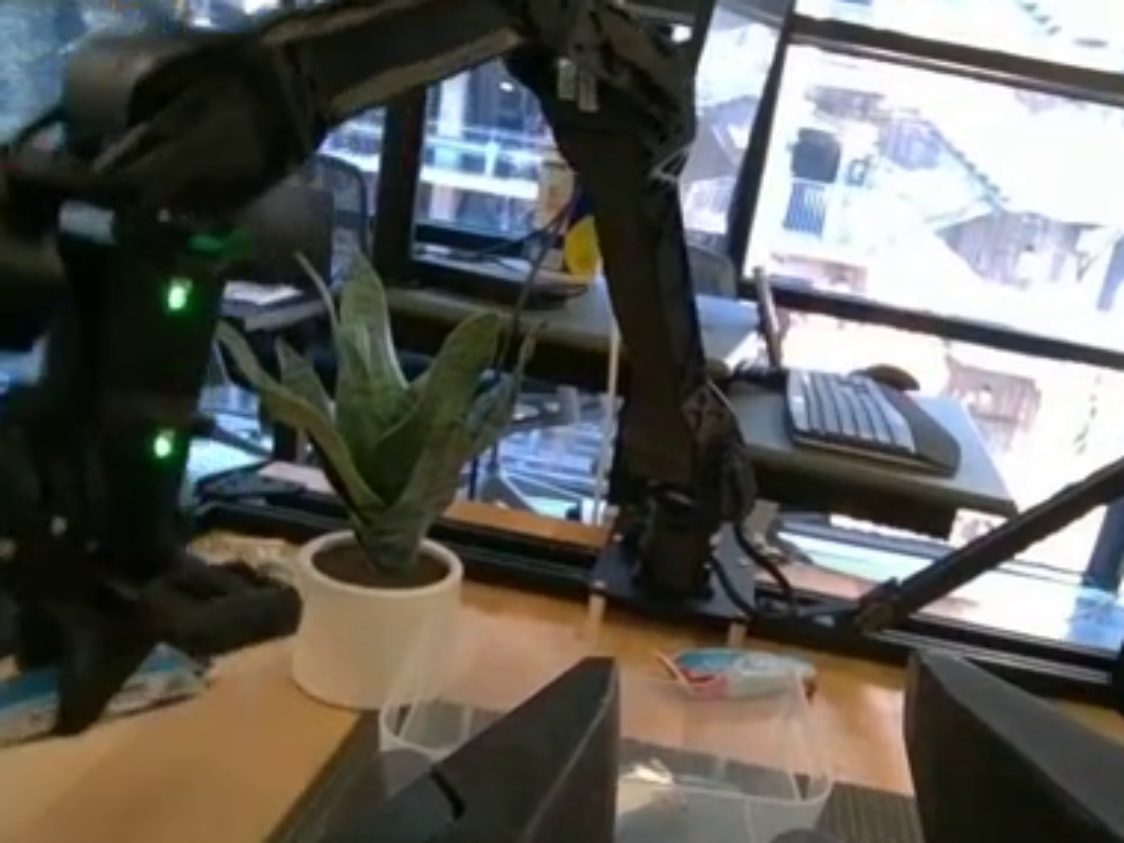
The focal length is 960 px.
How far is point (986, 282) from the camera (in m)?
3.359
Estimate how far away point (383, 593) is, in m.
0.532
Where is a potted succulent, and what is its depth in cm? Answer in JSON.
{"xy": [394, 430], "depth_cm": 50.0}
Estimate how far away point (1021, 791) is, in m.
0.075
